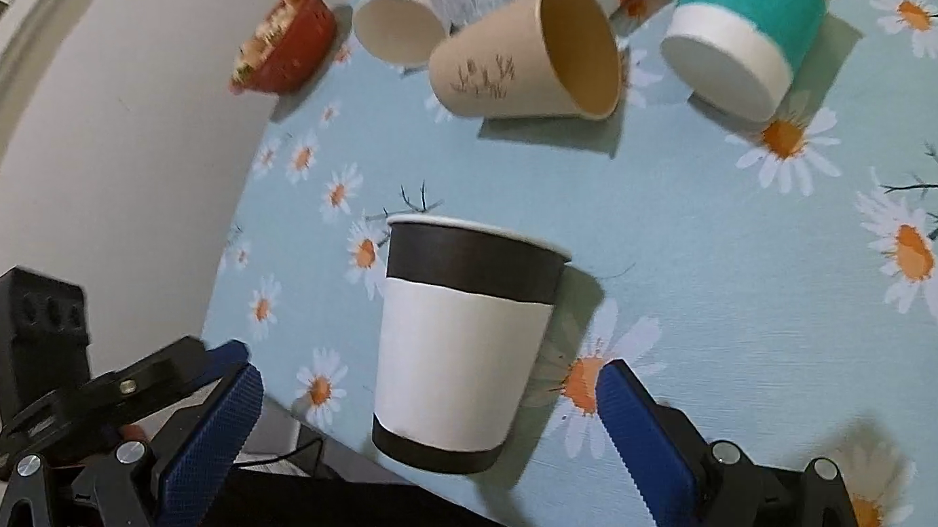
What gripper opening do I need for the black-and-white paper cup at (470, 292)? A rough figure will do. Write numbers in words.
fifty-nine millimetres
